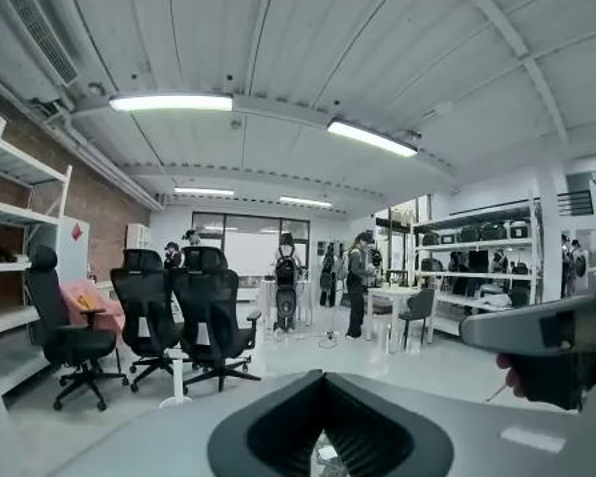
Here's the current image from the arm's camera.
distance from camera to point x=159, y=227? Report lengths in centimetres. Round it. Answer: 473 cm.
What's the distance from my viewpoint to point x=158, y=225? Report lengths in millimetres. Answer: 4730 mm.
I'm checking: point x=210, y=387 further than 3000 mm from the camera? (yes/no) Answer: No.
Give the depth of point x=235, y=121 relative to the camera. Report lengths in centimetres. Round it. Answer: 257 cm.
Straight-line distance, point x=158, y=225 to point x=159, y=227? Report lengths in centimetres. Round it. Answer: 5 cm.
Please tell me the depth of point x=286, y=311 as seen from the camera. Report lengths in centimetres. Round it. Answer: 283 cm.
